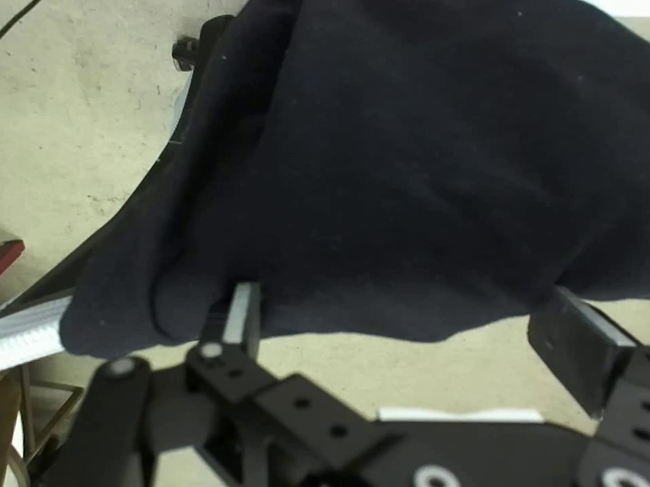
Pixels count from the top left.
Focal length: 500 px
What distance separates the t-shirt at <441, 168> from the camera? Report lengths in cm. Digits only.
15.8

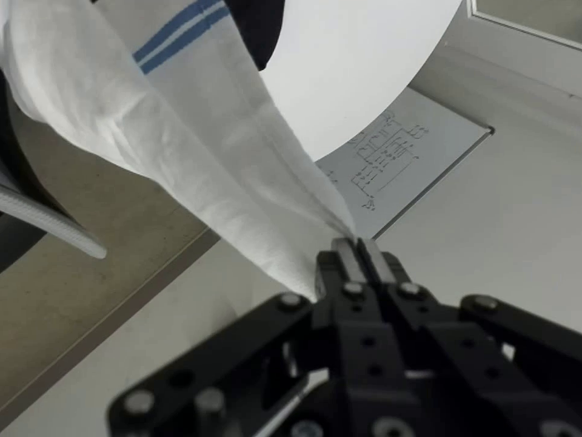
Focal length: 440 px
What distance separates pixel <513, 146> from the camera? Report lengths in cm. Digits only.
154.3

